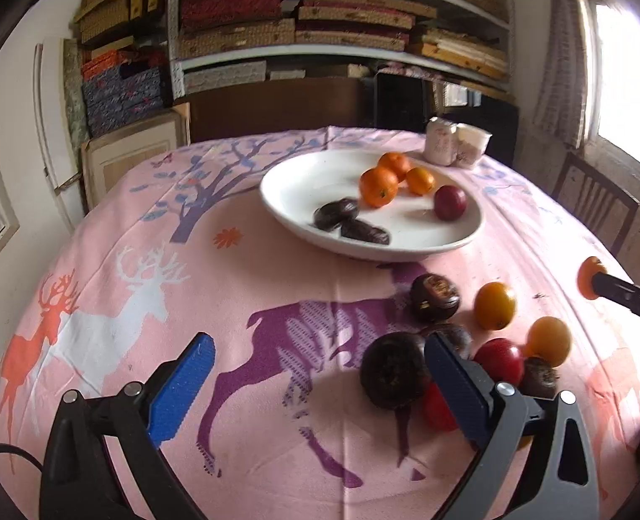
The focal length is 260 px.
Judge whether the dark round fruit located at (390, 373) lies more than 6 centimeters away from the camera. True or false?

True.

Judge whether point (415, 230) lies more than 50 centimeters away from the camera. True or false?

False.

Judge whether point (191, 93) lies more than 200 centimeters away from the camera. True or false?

False.

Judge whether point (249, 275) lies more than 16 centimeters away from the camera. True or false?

True.

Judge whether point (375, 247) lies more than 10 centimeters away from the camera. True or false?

True.

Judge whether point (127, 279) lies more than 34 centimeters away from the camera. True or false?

False.

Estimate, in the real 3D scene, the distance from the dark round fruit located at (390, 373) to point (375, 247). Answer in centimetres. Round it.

9 centimeters.

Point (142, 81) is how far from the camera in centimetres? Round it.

81 centimeters.

